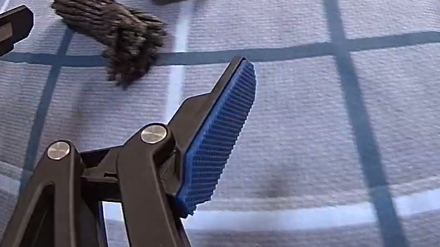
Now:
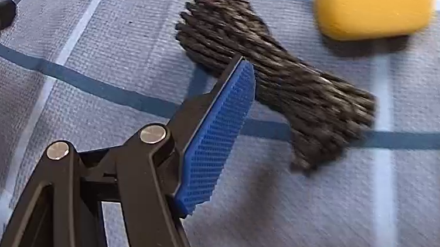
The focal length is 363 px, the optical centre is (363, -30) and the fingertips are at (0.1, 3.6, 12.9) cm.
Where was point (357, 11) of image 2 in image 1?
out of view
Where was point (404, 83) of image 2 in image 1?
[201, 17]
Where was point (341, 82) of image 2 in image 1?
[144, 16]
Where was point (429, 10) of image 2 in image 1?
out of view
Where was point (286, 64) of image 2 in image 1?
[107, 5]
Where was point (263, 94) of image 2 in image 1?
[97, 32]
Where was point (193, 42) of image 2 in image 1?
[57, 5]
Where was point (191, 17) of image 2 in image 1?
out of view
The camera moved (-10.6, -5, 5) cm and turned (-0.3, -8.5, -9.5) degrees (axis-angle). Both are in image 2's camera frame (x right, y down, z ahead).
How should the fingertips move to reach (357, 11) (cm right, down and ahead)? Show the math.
Same point in image 1: out of view, so can't triangulate
Estimated depth ≈ 19.8 cm
Right of the camera = (x − centre x) × depth ÷ focal length = (357 − 363) × 19.8 ÷ 363 = -0.3 cm
Down from the camera = (y − centre y) × depth ÷ focal length = (11 − (-30)) × 19.8 ÷ 363 = 2.2 cm
From the fingertips = (right, down, depth) − fingertips = (-0.3, 2.2, 19.8) − (0.1, 3.6, 12.9) = (-0.4, -1.4, 6.9) cm
Between the fingers? no
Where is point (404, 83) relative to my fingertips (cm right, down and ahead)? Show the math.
Same point in image 1: (201, 17)
Lens distortion: too large to triangulate
Estimated depth ≈ 20.2 cm
Right of the camera ≈ 2.4 cm
Down from the camera ≈ 6.6 cm
From the fingertips = (right, down, depth) − fingertips = (2.4, 6.6, 20.2) − (0.1, 3.6, 12.9) = (2.3, 3.0, 7.3) cm
Between the fingers? no
